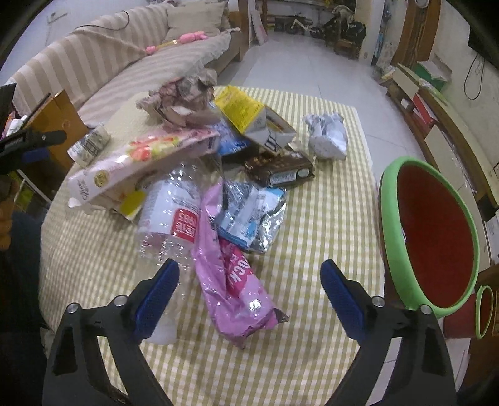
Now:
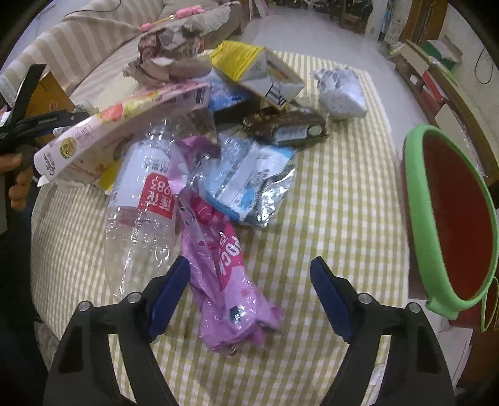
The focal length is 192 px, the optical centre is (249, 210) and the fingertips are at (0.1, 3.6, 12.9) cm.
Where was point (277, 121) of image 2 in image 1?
[272, 168]
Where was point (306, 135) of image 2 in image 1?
[295, 177]
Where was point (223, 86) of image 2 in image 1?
[229, 132]
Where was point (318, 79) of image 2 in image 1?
[308, 124]
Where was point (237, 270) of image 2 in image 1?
[252, 278]
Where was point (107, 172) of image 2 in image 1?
[127, 199]
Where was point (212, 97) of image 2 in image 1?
[221, 143]
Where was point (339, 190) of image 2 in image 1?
[323, 221]
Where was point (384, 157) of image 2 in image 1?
[364, 190]
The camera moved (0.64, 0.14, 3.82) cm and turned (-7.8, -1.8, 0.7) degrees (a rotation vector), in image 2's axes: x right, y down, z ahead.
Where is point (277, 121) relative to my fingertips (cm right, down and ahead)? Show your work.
In image 1: (272, 168)
Lens distortion: too large to triangulate
Depth ≈ 13.8 cm
Right of the camera ≈ 2.1 cm
Down from the camera ≈ -6.9 cm
From the fingertips = (right, down, depth) - fingertips = (2.1, -6.9, 13.8) - (0.1, 3.6, 12.9) = (2.0, -10.5, 0.9) cm
Between the fingers? no
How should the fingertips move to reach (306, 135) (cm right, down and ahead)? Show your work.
In image 1: (295, 177)
Lens distortion: too large to triangulate
Depth ≈ 14.6 cm
Right of the camera ≈ 4.7 cm
Down from the camera ≈ -6.2 cm
From the fingertips = (right, down, depth) - fingertips = (4.7, -6.2, 14.6) - (0.1, 3.6, 12.9) = (4.6, -9.8, 1.7) cm
Between the fingers? no
